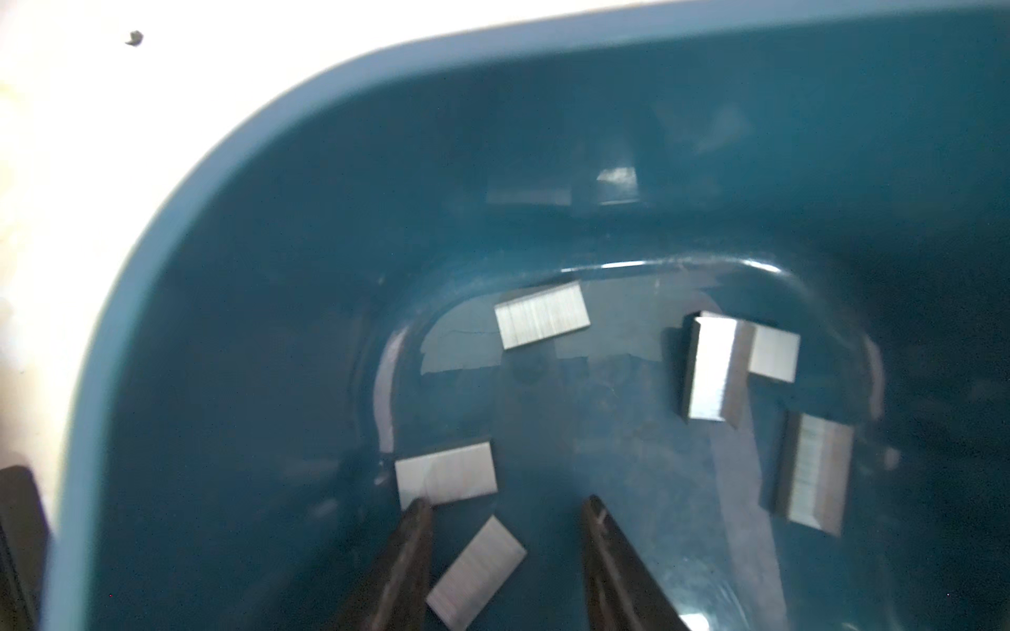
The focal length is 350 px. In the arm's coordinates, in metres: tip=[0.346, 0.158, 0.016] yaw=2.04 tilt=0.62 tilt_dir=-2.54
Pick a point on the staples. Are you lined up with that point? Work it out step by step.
Staples: at (540, 314)
Going straight down, the gripper lands at: (499, 512)
Gap right in the image ≈ 0.011 m
Gap up in the image ≈ 0.051 m
Image right, in the arm's axes = (cos(yaw), sin(yaw)) = (cos(2.04), sin(2.04)) = (-0.452, 0.892)
Image up, in the arm's axes = (-sin(yaw), cos(yaw)) = (-0.892, -0.452)
Move = gap right × image right + gap up × image up = 0.011 × (-0.452, 0.892) + 0.051 × (-0.892, -0.452) = (-0.050, -0.013) m
New position = tip + move = (0.346, 0.158) + (-0.050, -0.013) = (0.296, 0.145) m
Distance to move = √((-0.050)² + (-0.013)²) = 0.052 m
Lined up (within 0.02 m)? 0.052 ≥ 0.02, so no
